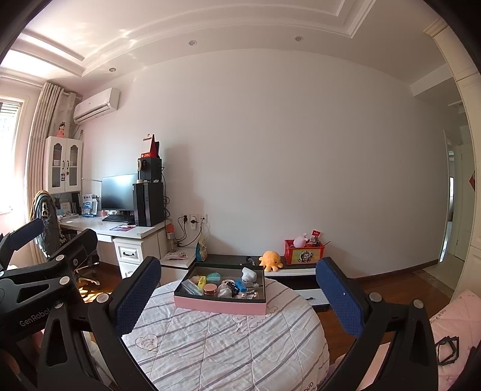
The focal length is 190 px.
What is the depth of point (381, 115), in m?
1.424
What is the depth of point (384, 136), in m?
1.452
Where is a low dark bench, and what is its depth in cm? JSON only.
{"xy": [234, 259], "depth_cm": 160.8}
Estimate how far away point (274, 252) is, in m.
1.426
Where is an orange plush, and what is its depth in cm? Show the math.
Pixel: (270, 259)
Opposite edges: (263, 253), (278, 270)
Size in pixels = √((278 - 263)² + (270 - 253)²) = 23 px
Physical size ≈ 18.0 cm
Depth = focal length · physical size / size in pixels = 190 · 18.0 / 23 = 148.7 cm
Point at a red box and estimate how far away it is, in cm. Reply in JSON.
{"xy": [304, 252], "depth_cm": 144.7}
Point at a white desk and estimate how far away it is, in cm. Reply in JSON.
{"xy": [132, 231], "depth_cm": 126.9}
